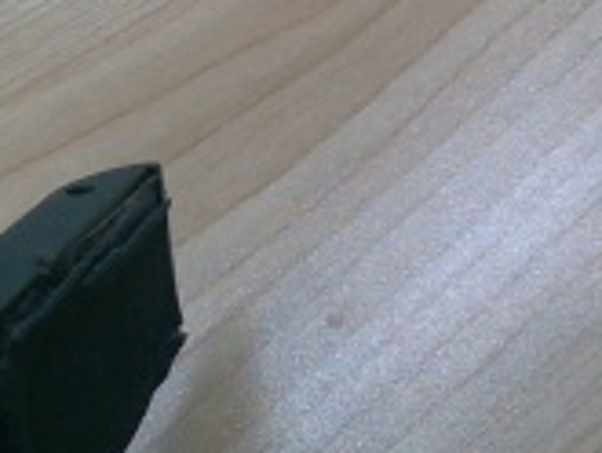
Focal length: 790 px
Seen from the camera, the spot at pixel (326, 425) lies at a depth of 11.4 cm.
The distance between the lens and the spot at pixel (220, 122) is 13.9 cm.
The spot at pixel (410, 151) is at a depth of 13.1 cm.
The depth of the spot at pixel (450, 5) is 14.3 cm.
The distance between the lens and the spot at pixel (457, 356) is 11.6 cm.
